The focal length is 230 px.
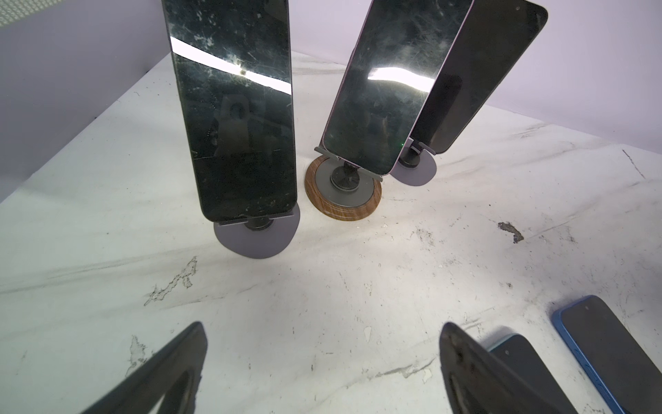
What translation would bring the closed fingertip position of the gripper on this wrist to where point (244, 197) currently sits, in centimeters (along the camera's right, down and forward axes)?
(-6.0, -5.5, 8.1)

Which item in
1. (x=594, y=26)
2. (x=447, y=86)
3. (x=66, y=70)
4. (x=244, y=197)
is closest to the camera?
(x=244, y=197)

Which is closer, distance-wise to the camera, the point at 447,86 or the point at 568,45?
the point at 447,86

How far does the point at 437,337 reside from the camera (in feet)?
0.689

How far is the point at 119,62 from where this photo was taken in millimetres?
343

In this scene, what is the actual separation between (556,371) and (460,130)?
22.7 centimetres

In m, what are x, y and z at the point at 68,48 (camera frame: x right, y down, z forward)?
(-0.306, -0.173, 0.277)

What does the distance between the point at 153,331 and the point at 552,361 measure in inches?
13.73

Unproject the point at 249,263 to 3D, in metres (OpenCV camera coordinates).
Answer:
(-0.071, 0.053, 0.218)

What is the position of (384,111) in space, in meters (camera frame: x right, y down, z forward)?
(0.051, -0.074, 0.201)

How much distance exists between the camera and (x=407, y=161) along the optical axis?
31.8 centimetres

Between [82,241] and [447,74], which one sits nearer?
[82,241]

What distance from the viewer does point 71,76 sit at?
28.6 cm

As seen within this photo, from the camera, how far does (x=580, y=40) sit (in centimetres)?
38.0

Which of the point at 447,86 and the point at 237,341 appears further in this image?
the point at 447,86

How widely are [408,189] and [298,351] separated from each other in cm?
21.3

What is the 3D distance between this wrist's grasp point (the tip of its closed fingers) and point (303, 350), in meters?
0.113

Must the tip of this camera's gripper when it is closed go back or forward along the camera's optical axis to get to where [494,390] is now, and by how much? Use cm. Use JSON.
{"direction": "back", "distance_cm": 2.7}

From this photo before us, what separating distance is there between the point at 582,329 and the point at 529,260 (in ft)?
0.230

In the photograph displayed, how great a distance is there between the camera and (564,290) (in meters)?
0.259

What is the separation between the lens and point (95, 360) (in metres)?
0.165

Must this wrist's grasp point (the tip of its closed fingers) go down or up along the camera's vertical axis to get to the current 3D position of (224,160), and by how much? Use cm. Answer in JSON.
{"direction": "up", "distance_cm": 7.9}

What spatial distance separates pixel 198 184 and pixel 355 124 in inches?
5.32

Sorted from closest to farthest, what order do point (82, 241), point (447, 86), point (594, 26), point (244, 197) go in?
point (244, 197) → point (82, 241) → point (447, 86) → point (594, 26)

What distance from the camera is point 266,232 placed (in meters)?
0.237

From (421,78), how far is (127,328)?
0.294m

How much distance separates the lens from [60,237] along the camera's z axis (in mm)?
204
